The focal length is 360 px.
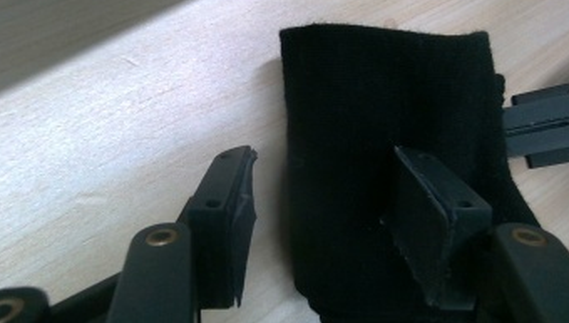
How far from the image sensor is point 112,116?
11.1cm

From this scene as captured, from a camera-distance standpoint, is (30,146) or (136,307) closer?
(136,307)

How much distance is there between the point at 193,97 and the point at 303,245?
0.060m

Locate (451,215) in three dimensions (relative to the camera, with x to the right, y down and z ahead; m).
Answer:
(0.031, 0.010, 0.068)

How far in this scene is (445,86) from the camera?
0.296 feet

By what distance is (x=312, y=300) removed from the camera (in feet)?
0.327

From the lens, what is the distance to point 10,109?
0.337ft

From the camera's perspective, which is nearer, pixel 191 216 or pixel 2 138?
pixel 191 216

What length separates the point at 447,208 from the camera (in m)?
0.070

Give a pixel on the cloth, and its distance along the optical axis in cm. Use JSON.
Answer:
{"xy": [384, 111], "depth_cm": 9.3}

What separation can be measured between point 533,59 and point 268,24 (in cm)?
13.3

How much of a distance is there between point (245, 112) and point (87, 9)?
58mm

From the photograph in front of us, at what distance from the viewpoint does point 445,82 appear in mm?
90

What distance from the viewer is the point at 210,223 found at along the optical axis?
7.1 centimetres

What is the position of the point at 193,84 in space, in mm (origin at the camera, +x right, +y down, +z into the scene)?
(-30, -26, 120)

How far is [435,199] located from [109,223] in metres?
0.092

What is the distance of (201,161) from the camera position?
12.0 centimetres

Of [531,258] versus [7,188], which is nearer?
[531,258]
